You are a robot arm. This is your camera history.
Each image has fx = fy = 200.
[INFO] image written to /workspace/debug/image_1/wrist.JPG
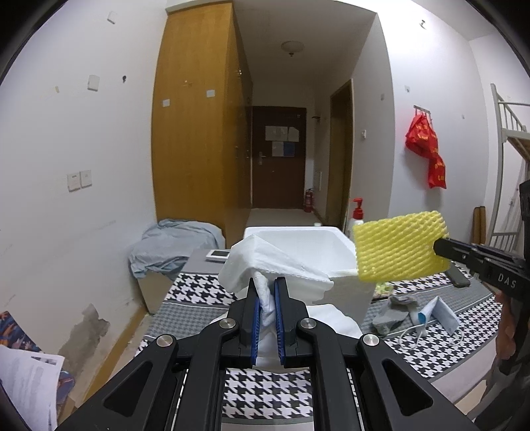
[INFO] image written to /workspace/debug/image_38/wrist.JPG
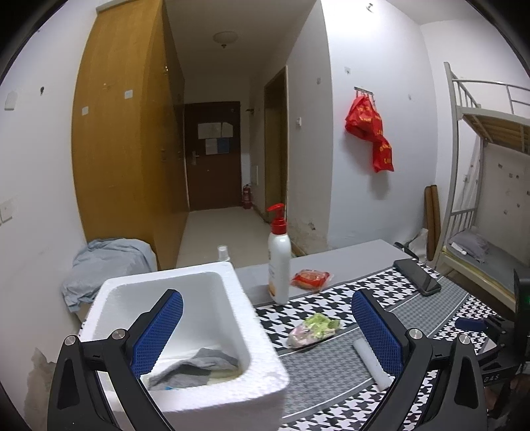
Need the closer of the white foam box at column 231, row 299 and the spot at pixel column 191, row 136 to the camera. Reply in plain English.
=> The white foam box at column 231, row 299, by the look of it.
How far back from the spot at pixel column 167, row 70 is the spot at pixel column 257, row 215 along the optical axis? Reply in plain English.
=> The spot at pixel column 257, row 215 is 2013 millimetres farther back.
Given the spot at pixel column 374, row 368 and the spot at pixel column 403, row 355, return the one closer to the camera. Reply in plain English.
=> That would be the spot at pixel column 403, row 355.
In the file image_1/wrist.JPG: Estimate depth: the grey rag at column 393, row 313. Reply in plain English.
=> About 343 millimetres.
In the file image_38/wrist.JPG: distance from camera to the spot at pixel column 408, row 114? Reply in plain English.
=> The spot at pixel column 408, row 114 sits about 1354 millimetres away.
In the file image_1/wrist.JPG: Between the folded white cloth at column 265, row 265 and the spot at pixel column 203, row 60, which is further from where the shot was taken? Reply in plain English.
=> It's the spot at pixel column 203, row 60.
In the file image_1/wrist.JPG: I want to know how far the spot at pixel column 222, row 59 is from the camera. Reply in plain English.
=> 1093 millimetres.
